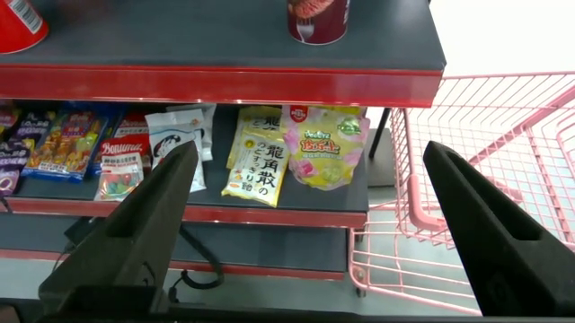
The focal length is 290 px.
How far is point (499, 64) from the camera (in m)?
1.554
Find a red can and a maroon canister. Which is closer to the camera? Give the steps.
Red can: at (22, 25), depth ≈ 31.6 cm
Maroon canister: at (316, 16), depth ≈ 28.0 cm
Depths: 28.0 < 31.6
Answer: maroon canister
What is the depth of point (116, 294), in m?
0.061
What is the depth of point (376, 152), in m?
1.231
